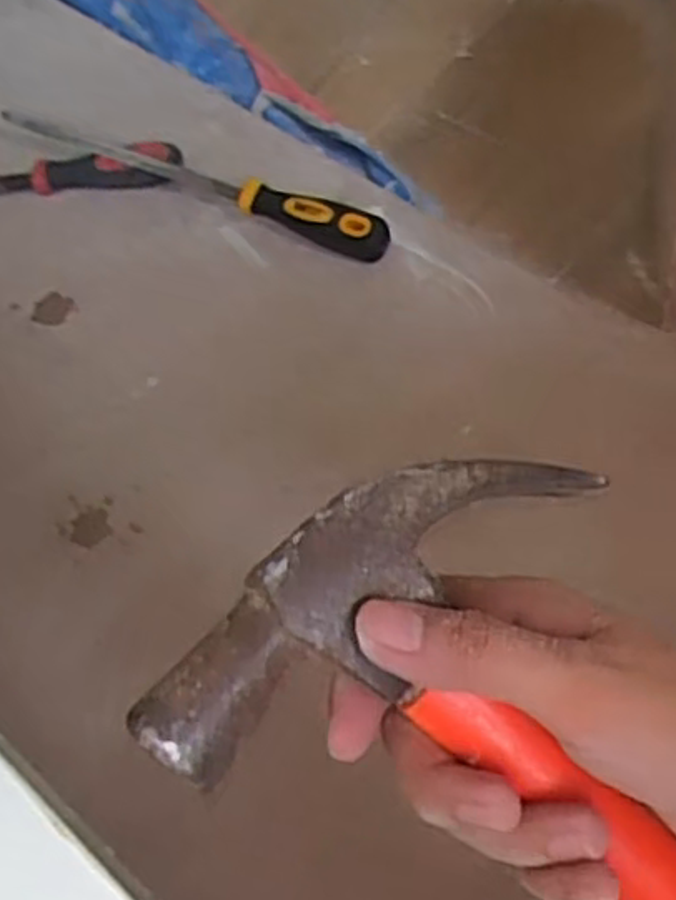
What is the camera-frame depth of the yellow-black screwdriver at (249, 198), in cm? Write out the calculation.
Opposite edges: (1, 115), (389, 247)
Physical size across the line of sight ≈ 28.8 cm
Size in the image = √((389 − 1)² + (247 − 115)²) = 410 px
Focal length ≈ 1020 px
Distance from the camera = focal length × physical size ÷ size in the image = 1020 × 28.8 ÷ 410 = 71.6 cm
